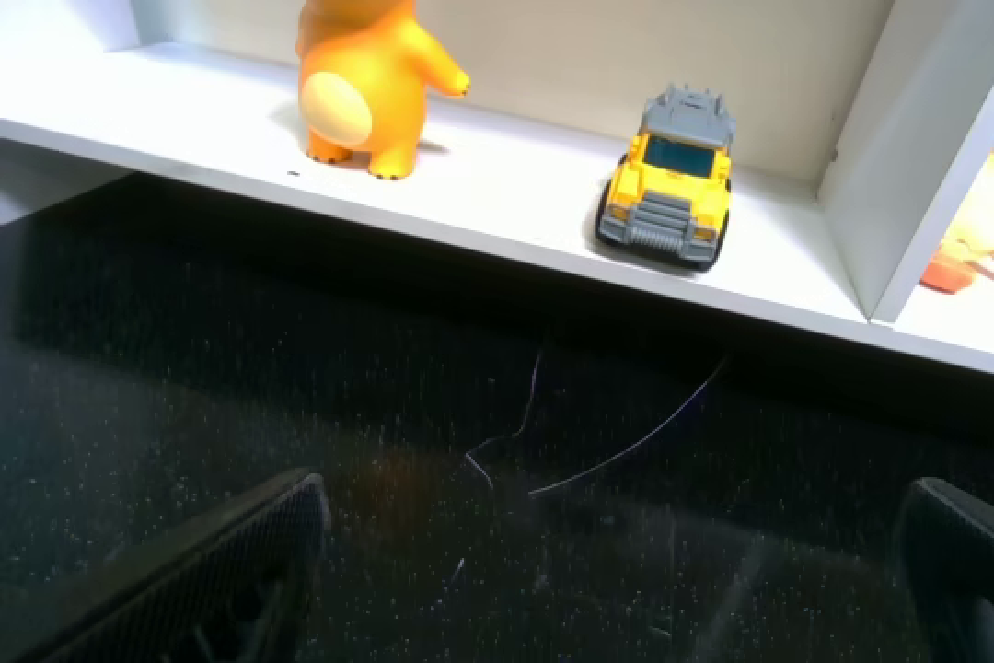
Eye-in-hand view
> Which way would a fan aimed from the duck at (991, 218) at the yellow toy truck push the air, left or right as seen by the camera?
left
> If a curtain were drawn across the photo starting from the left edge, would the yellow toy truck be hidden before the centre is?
no
